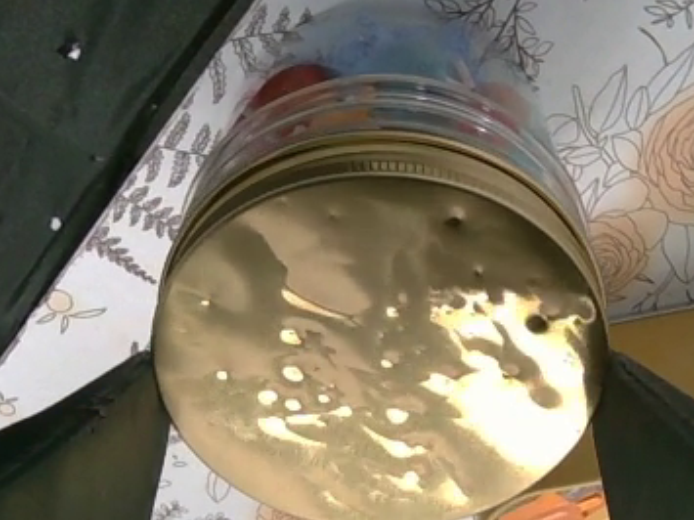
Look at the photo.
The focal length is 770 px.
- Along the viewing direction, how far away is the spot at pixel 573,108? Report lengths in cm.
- 19.0 centimetres
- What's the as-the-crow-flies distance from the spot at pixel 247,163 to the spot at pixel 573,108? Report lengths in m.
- 0.097 metres
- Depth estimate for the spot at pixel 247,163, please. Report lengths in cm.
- 13.0 centimetres
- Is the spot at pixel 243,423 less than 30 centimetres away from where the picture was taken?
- Yep
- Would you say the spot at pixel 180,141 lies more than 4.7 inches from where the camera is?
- Yep
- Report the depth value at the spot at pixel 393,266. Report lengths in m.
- 0.123 metres
